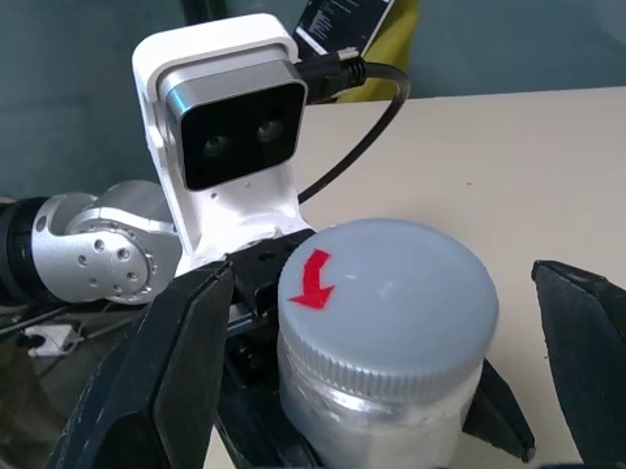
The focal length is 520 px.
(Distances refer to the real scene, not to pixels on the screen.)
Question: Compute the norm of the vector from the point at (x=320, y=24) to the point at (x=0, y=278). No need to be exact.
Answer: 49 centimetres

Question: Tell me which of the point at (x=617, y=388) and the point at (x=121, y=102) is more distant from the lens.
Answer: the point at (x=121, y=102)

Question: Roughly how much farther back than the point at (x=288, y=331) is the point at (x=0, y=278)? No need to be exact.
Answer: 14 centimetres

